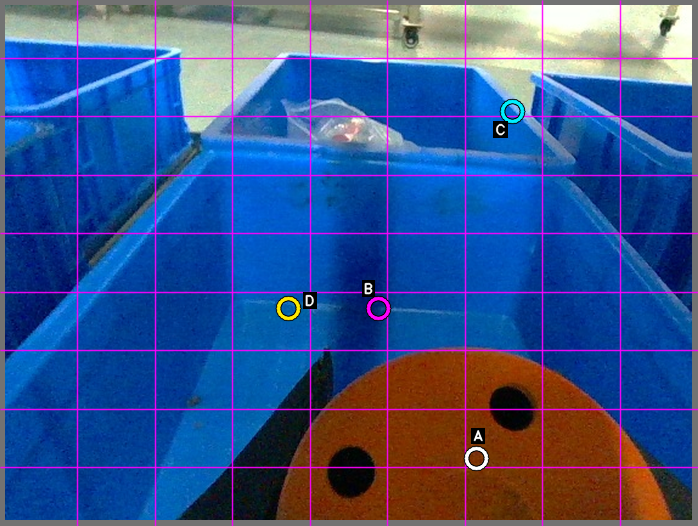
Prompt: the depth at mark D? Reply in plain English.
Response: The image puts mark D at a depth of 49.5 centimetres.

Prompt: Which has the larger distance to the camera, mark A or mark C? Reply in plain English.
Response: Between mark A and mark C, the one lying at greater depth is mark C.

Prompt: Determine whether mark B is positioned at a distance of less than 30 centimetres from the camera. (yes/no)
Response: No

